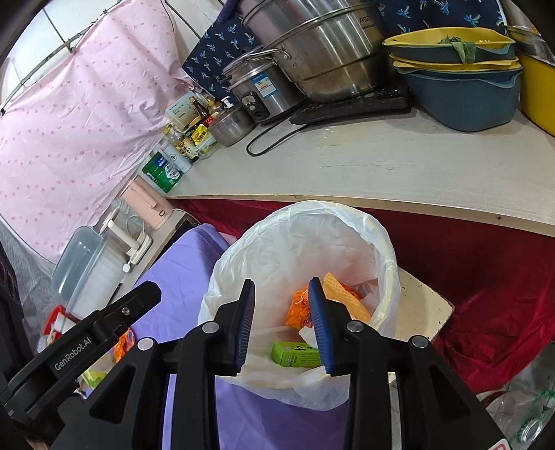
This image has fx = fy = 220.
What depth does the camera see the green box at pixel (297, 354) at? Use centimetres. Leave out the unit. 25.7
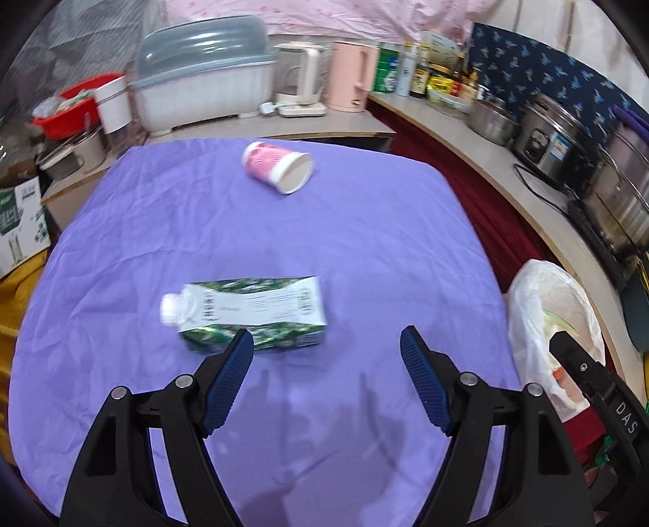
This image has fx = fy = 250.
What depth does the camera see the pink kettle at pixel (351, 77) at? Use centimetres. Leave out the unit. 60.2
